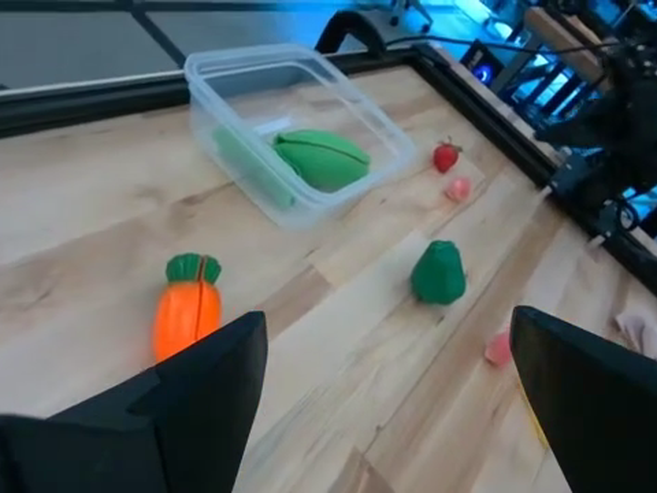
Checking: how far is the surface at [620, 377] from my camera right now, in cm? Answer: 6.7 cm
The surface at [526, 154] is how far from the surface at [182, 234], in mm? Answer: 592 mm
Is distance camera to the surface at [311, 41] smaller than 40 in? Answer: no
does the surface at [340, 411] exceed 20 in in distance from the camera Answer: no
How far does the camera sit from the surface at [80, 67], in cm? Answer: 160.2 cm
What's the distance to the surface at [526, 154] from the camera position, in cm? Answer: 71.3 cm
